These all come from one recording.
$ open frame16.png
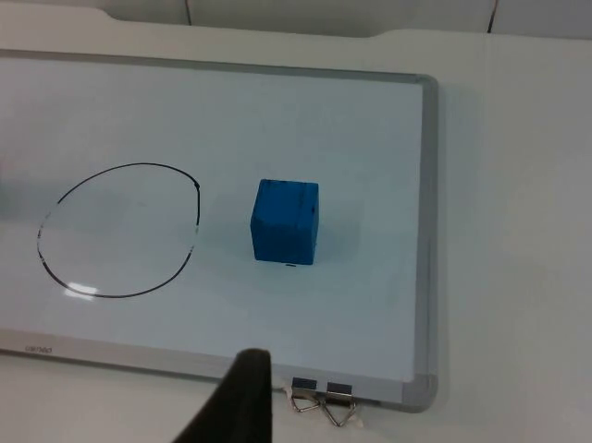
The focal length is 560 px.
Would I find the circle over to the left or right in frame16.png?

left

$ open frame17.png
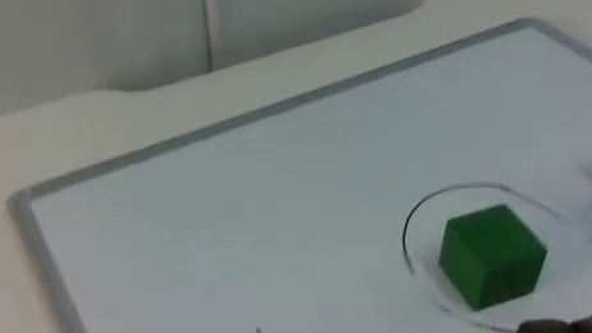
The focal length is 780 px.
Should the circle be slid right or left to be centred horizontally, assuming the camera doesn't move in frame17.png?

left

